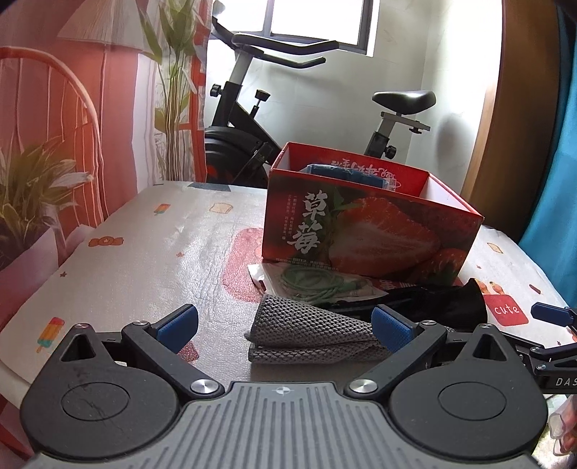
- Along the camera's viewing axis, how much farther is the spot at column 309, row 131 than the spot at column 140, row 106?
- By about 73.5 centimeters.
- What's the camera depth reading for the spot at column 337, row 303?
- 28.4 centimeters or so.
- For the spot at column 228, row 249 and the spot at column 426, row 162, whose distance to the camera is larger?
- The more distant is the spot at column 426, row 162.
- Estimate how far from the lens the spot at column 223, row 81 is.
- Somewhere near 107.5 centimeters.
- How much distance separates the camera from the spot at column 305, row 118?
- The camera is 115.5 centimeters from the spot at column 305, row 118.
